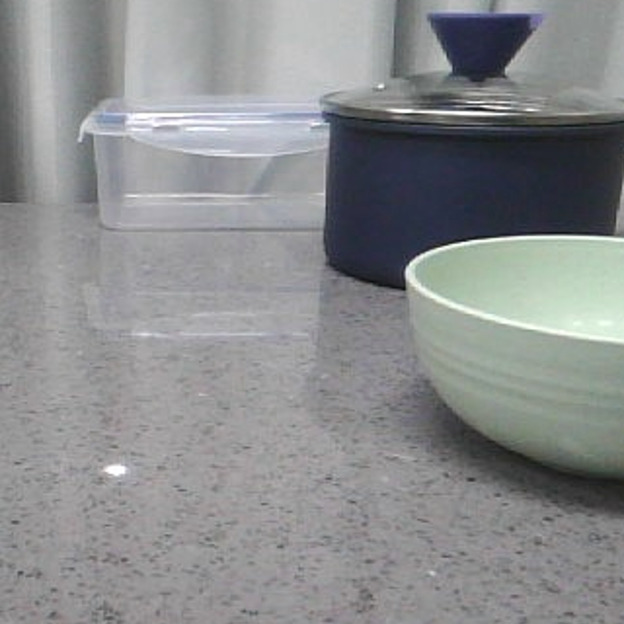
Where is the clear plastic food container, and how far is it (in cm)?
(225, 164), 81.7 cm
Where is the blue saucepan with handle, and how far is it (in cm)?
(451, 155), 47.3 cm
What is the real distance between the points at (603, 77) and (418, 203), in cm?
41.2
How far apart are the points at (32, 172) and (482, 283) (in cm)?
50.7
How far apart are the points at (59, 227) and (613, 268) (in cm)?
50.2
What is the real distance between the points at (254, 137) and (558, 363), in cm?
40.1
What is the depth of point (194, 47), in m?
0.73
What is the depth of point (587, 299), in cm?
37.1
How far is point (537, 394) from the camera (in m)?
0.27
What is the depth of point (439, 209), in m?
0.48
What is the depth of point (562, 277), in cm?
37.2
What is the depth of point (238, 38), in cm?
78.6
